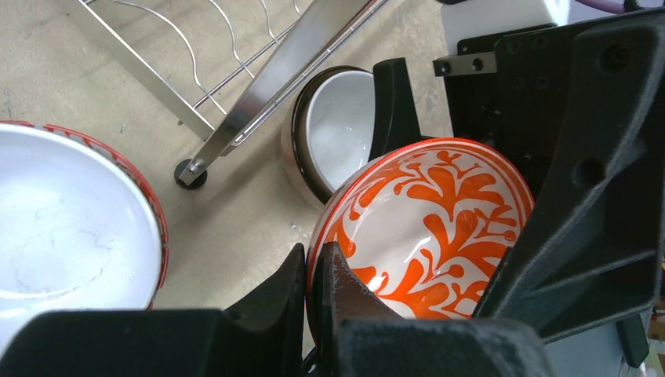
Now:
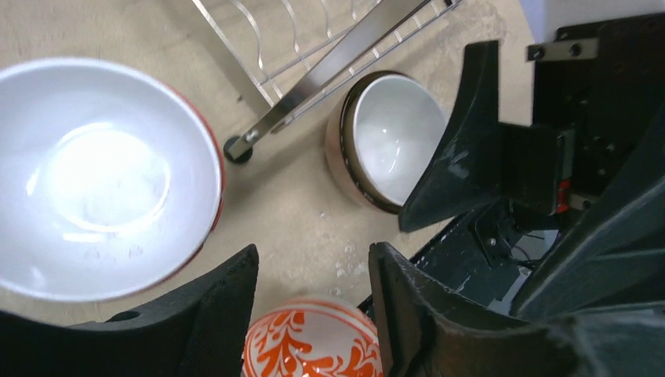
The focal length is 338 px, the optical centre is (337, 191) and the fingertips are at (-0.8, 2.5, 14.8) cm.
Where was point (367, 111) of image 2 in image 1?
[322, 112]
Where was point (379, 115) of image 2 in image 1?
[337, 113]
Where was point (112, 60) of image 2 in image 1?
[25, 97]
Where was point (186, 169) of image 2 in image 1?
[123, 216]
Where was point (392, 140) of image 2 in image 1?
[357, 139]
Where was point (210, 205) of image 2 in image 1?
[153, 252]
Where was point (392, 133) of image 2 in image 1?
[355, 131]
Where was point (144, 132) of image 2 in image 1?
[65, 182]
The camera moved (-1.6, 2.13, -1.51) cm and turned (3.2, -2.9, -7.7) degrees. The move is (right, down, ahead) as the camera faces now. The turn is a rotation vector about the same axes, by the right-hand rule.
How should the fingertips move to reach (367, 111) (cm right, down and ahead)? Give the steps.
In image 1: (322, 112)
Lens distortion: small
Without the rotation = (322, 112) rotated by (-3.2, 2.9, 7.7) degrees = (348, 131)
Parallax in y = 131 - 111 = 20 px
Pixels from centre = 131 - 191 = -60 px
Depth = (focal length * move down - pixels from centre * move ahead) / parallax = (338 * 2.13 - (-60) * (-1.51)) / 20 = (719.94 - 90.6) / 20 = 629.34 / 20 = 31.5 cm
Right of the camera = (x - centre x) * depth / focal length = (367 - 337) * 31.5 / 338 = 2.8 cm
Down from the camera = (y - centre y) * depth / focal length = (111 - 191) * 31.5 / 338 = -7.5 cm
From the fingertips = (right, down, depth) - fingertips = (2.8, -7.5, 31.5) - (-0.8, 2.5, 14.8) = (3.6, -10.0, 16.7) cm
Between the fingers? no
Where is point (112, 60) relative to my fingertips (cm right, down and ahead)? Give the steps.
In image 1: (25, 97)
Lens distortion: small
Without the rotation = (25, 97) rotated by (-3.2, 2.9, 7.7) degrees = (73, 83)
Parallax in x = 73 - 112 = -39 px
Pixels from centre = 73 - 337 = -264 px
Depth = (focal length * move right - pixels from centre * move ahead) / parallax = (338 * (-1.6) - (-264) * (-1.51)) / (-39) = (-540.8 - 398.64) / (-39) = -939.44 / (-39) = 24.1 cm
Right of the camera ≈ -16.3 cm
Down from the camera ≈ -9.5 cm
From the fingertips = (right, down, depth) - fingertips = (-16.3, -9.5, 24.1) - (-0.8, 2.5, 14.8) = (-15.5, -12.0, 9.3) cm
Between the fingers? no
